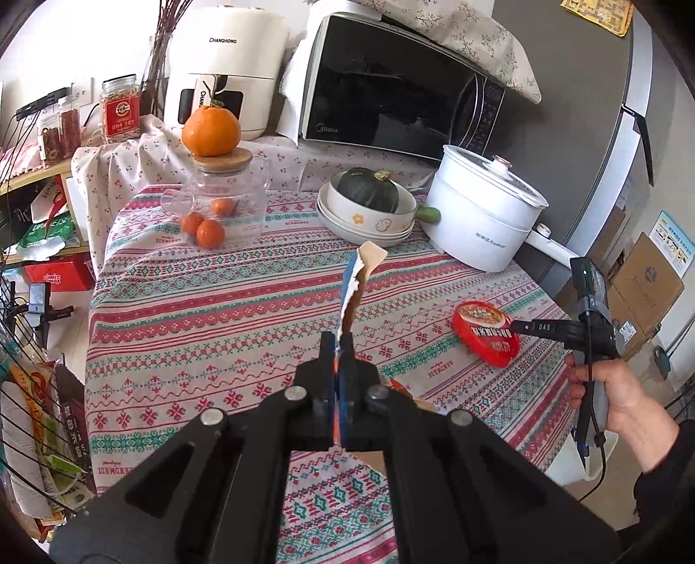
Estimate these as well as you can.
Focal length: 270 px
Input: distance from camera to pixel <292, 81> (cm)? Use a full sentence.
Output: The depth of pixel <292, 81> is 40.7 cm.
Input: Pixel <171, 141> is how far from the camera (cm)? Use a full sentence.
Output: From where the picture was taken, pixel <171, 141> is about 39.6 cm away.
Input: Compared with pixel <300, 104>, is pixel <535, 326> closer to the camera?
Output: yes
